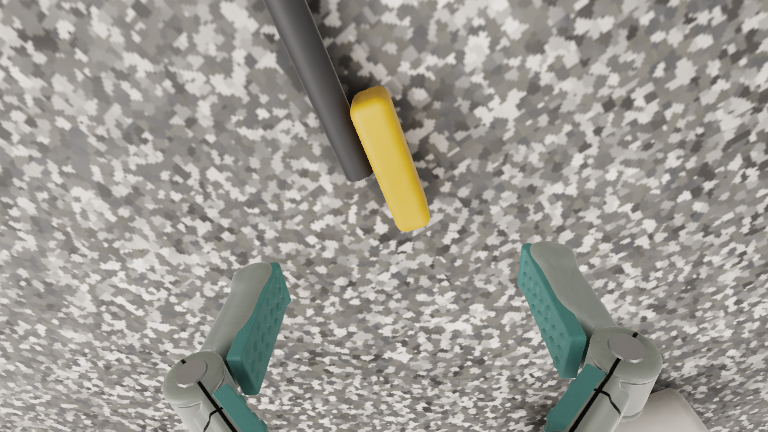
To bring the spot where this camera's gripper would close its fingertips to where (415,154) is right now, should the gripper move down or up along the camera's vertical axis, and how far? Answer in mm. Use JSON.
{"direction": "up", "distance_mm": 41}

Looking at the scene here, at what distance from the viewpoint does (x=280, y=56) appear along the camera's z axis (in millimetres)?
137

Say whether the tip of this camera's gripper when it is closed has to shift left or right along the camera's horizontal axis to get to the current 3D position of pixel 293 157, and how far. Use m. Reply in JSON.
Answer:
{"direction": "left", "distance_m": 0.041}

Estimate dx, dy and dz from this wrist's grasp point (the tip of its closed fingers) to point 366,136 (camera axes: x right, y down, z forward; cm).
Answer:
(-1.1, -4.3, 1.4)

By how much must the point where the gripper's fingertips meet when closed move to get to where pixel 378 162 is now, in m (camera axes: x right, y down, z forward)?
(-0.007, -0.035, 0.019)

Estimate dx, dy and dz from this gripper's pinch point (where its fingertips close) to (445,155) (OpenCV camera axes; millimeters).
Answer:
(20, -41, 39)

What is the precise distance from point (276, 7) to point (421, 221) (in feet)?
0.28

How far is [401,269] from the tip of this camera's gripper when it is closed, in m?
0.07

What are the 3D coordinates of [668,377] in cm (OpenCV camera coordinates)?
(17.5, 9.9, 24.1)

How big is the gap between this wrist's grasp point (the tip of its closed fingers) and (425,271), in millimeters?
75

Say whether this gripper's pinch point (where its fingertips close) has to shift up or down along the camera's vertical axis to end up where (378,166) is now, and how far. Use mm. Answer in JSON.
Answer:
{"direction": "up", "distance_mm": 34}

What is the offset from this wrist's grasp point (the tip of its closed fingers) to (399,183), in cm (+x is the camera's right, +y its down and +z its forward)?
(0.1, -2.8, 2.3)

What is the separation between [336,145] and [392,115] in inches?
0.91

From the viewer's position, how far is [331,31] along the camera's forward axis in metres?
0.13

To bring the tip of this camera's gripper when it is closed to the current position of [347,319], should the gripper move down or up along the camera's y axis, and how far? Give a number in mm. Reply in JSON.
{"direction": "down", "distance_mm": 39}

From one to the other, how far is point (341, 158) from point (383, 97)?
2.7 centimetres

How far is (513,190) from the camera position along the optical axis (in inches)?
6.59

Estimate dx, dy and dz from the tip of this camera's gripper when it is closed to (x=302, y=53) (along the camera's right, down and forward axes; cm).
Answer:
(-3.0, -6.7, 0.3)

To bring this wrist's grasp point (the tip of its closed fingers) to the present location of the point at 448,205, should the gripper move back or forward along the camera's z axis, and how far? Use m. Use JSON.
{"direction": "forward", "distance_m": 0.052}

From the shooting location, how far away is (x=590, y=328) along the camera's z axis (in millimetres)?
86
